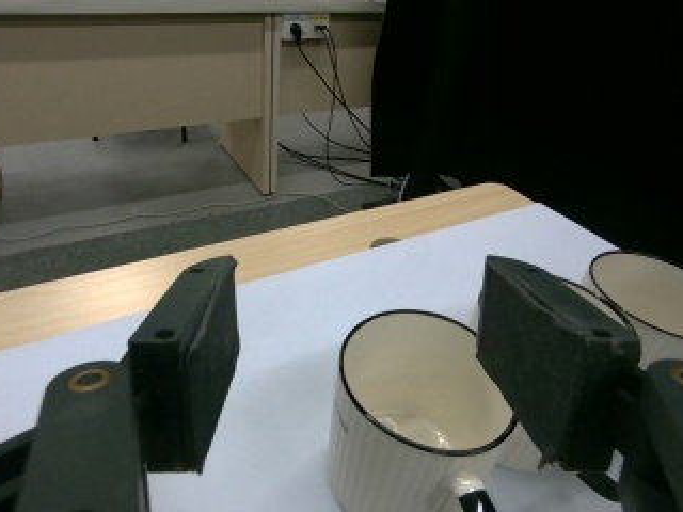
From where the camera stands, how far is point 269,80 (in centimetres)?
160.2

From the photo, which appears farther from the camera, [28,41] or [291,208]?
[291,208]

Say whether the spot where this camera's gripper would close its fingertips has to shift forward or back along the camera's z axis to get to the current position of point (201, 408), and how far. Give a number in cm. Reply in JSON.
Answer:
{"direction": "back", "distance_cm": 3.7}

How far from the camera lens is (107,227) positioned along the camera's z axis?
5.255 ft

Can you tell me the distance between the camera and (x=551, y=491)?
0.938ft

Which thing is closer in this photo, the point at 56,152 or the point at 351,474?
the point at 351,474

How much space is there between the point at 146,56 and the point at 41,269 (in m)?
0.726

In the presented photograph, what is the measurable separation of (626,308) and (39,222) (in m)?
1.786

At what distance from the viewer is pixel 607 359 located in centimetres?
6.7

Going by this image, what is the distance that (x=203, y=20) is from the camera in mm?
1386

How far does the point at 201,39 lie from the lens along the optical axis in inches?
55.82

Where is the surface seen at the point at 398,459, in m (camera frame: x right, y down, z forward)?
(0.024, 0.089, 0.201)

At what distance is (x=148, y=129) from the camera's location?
4.923ft

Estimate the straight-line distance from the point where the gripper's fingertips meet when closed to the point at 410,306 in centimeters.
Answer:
30.4

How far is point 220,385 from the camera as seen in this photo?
0.088 meters

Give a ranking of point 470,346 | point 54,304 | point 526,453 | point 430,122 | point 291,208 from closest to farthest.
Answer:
point 470,346
point 526,453
point 54,304
point 430,122
point 291,208

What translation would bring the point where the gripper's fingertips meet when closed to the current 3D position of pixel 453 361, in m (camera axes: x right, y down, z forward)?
(0.059, 0.052, 0.150)

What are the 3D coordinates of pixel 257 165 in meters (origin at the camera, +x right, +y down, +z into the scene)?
(-0.347, -0.371, 1.883)

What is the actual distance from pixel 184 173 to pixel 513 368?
205.7 centimetres

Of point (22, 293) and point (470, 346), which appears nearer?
point (470, 346)

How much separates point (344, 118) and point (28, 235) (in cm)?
168.0

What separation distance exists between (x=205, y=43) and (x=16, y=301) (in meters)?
1.263

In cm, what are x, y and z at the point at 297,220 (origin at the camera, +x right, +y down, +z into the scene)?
(-16.8, -13.4, 175.7)

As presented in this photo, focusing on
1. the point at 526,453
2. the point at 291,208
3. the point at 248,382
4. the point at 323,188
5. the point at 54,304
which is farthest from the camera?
the point at 323,188

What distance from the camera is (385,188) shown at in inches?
79.93

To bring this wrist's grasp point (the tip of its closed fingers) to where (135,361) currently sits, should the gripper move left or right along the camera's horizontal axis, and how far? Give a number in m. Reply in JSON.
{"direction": "left", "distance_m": 0.036}

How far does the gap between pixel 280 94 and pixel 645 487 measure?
1741 mm
